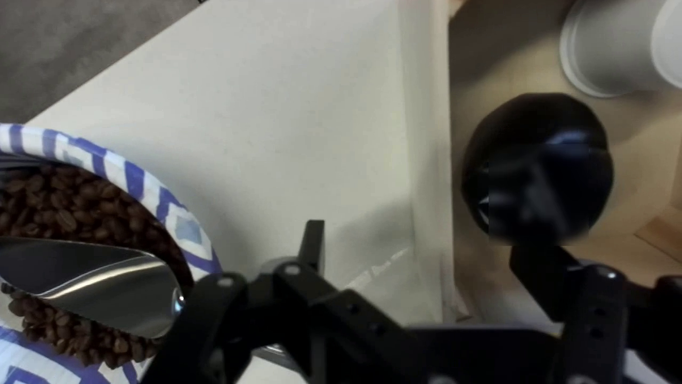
depth to the white cylinder at (618, 48)	13.9 centimeters
further back: the spot at pixel (138, 362) or the spot at pixel (488, 148)	The spot at pixel (138, 362)
viewer distance to the spot at pixel (72, 269)	18.0 centimeters
